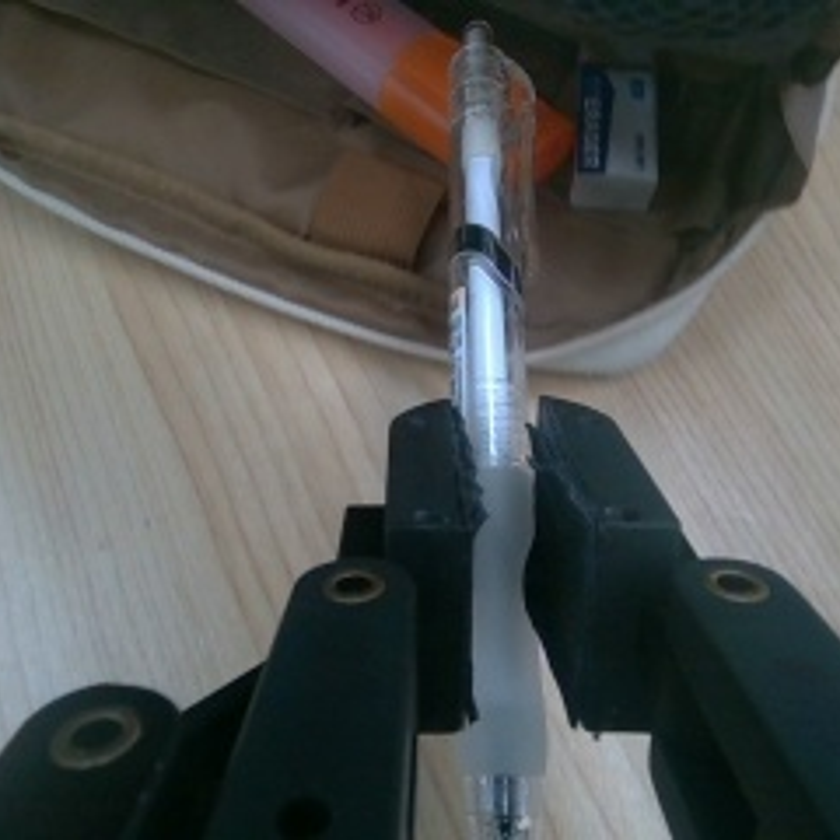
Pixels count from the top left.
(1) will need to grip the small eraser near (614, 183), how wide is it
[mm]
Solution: 17mm
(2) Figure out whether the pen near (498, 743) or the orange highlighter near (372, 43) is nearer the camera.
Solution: the pen
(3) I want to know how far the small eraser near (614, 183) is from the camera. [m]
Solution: 0.171m
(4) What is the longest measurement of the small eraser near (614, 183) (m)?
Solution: 0.032m
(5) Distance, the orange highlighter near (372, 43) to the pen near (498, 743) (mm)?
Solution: 148mm
